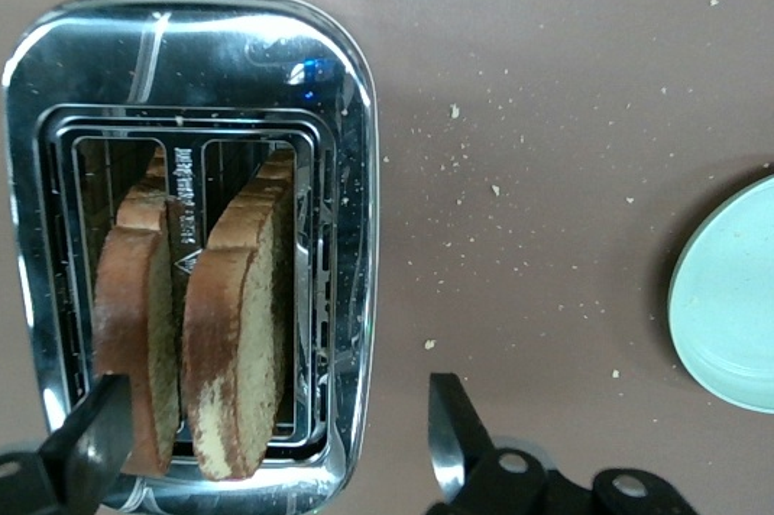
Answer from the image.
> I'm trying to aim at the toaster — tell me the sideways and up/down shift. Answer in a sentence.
Before approaching the toaster, the arm must first move 1.3 inches left and 3.7 inches up.
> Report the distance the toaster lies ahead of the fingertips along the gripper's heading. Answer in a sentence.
Counting only the direction the gripper points, the toaster is ahead of the jaw tips by 2.1 inches.
